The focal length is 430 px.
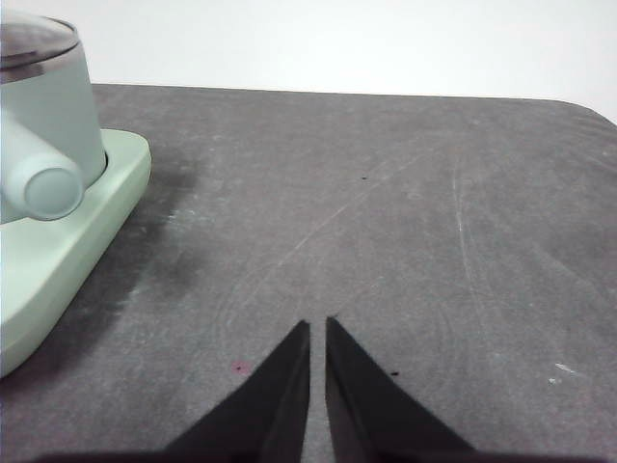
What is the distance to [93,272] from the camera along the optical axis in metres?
0.311

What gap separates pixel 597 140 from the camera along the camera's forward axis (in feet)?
1.876

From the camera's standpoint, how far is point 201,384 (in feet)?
0.787

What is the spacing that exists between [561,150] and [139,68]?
1.987 feet

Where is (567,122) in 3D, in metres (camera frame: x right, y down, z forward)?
(0.357, -0.153, 0.622)

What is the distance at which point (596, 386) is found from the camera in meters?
0.251

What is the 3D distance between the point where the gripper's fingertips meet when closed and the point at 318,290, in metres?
0.183

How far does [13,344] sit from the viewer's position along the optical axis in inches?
8.15

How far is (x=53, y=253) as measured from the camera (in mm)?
240

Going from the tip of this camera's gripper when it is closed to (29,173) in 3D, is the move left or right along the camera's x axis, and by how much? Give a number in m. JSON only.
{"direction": "left", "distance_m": 0.123}

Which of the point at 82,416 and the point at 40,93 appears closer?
the point at 82,416

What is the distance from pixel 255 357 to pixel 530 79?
0.639 m

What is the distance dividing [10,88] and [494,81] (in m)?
0.646

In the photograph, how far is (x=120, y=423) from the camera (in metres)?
0.219

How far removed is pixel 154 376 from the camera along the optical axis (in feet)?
0.796

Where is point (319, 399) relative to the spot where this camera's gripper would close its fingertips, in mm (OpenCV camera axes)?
(1, 62, 112)

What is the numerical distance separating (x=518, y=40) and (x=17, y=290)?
0.694 metres

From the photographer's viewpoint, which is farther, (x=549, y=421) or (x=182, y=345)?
(x=182, y=345)

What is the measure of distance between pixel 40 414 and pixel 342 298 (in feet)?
0.602

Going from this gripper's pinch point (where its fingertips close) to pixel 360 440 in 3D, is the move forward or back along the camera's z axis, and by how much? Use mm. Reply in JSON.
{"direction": "back", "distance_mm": 49}

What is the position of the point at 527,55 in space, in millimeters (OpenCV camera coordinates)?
(318, -264, 658)

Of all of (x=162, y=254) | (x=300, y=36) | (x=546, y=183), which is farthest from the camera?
(x=300, y=36)

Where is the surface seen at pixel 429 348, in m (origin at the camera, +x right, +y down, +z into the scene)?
(0.069, 0.073, 0.268)

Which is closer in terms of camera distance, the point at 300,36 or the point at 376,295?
the point at 376,295

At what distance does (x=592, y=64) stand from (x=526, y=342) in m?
0.582

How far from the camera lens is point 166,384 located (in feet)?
0.783

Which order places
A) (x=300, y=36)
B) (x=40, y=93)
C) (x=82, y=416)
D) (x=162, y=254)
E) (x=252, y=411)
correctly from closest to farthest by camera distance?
(x=252, y=411) → (x=82, y=416) → (x=40, y=93) → (x=162, y=254) → (x=300, y=36)
